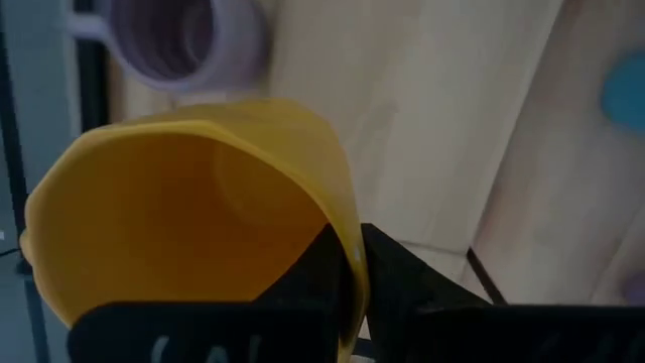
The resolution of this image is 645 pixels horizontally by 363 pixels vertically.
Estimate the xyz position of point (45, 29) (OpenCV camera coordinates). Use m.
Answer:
(-0.254, -0.141, 0.294)

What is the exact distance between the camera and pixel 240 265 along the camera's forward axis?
0.466ft

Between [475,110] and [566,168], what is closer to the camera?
[475,110]

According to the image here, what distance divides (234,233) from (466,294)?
119 millimetres

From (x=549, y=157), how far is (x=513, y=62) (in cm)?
11.6

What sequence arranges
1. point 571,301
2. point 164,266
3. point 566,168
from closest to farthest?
point 164,266
point 566,168
point 571,301

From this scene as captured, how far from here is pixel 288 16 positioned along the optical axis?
0.236 meters

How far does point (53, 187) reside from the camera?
0.082m

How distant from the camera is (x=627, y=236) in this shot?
12.51 inches

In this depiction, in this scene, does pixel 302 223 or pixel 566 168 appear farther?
pixel 566 168

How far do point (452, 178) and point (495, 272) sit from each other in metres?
0.145

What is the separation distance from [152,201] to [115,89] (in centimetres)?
24.4

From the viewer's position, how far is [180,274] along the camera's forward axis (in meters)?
0.125

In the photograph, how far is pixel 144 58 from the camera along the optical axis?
208 mm

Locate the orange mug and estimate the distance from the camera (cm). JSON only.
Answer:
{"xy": [191, 211], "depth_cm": 14.5}

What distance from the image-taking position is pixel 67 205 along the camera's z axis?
0.294 ft

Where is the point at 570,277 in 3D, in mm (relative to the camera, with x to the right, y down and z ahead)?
(257, 98, 337)

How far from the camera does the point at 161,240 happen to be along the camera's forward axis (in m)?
0.128
